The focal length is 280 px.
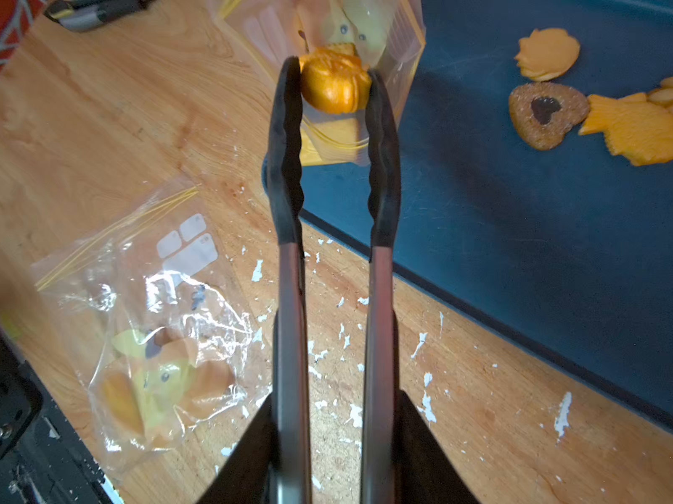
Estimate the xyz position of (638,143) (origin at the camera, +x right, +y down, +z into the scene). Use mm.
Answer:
(206, -69, 191)

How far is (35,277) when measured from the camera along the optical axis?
31.9 cm

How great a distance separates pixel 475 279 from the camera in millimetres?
218

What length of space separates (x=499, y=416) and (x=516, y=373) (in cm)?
3.1

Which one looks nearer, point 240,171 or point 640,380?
point 640,380

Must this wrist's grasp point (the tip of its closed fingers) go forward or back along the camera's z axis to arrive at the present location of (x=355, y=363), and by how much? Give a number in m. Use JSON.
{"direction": "forward", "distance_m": 0.138}

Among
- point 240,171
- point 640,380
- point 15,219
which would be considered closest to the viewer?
point 640,380

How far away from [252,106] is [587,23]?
0.972 ft

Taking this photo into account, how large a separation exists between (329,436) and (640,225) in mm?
271

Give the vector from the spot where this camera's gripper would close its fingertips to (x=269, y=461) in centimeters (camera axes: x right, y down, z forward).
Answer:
(-1.8, 0.2, -2.2)

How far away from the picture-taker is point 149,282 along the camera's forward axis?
286 millimetres

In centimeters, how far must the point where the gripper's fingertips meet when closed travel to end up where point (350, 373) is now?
14.5

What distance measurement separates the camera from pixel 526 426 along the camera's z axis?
0.202 meters

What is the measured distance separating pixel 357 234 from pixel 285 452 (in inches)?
7.36

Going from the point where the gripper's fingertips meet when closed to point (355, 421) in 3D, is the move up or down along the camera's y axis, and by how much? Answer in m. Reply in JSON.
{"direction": "down", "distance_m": 0.077}

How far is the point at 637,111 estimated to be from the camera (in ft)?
0.631

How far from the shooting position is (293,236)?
0.282 feet

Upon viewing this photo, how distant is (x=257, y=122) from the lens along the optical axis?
0.932 ft

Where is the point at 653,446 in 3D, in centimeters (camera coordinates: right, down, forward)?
(20.6, 11.8, 18.6)

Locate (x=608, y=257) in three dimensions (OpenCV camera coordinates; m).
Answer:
(0.193, 0.003, 0.200)

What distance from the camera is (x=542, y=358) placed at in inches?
7.63

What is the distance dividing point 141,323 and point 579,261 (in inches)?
14.96

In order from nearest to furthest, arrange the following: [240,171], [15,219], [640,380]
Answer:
[640,380], [240,171], [15,219]

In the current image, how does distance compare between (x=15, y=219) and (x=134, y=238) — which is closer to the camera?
(x=134, y=238)

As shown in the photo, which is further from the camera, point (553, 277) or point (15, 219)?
point (15, 219)

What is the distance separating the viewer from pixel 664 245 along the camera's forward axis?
0.194m

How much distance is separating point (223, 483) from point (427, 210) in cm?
21.2
